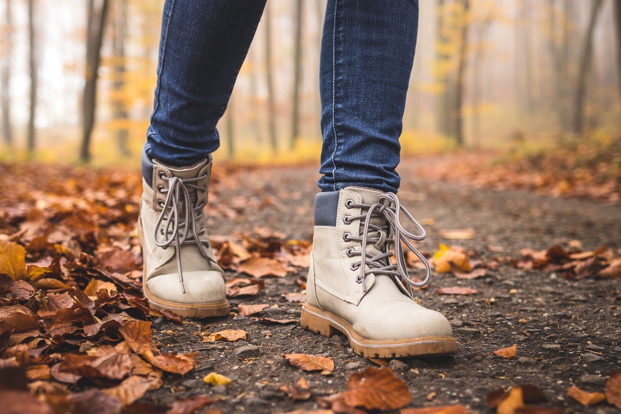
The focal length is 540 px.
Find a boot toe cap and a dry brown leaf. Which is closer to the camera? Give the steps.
Boot toe cap: at (193, 288), depth ≈ 71.9 cm
Dry brown leaf: at (310, 362), depth ≈ 59.4 cm
Compare the depths: 59.4 < 71.9
Closer to the camera: dry brown leaf
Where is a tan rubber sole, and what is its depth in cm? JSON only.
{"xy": [374, 346], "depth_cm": 60.5}
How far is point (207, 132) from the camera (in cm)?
77.0
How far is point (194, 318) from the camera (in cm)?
72.6
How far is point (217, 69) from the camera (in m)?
0.720
